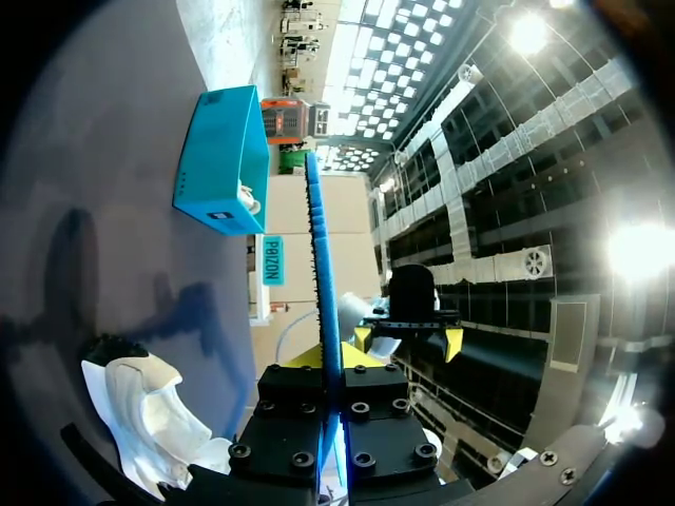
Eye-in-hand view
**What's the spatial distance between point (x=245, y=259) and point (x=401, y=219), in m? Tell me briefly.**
My estimate is 7.14 meters.

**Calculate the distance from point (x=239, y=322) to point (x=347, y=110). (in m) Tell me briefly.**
Just about 7.78 meters.

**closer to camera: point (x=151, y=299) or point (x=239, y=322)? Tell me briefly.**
Point (x=151, y=299) is closer to the camera.

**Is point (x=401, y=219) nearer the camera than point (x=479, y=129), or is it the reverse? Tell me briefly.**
Should be point (x=479, y=129).

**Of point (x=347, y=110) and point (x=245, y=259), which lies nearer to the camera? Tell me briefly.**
Point (x=245, y=259) is the nearer one.

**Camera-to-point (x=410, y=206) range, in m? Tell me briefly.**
About 6.90 meters.

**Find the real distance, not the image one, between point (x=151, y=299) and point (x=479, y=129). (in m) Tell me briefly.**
Around 6.33 meters, point to point.

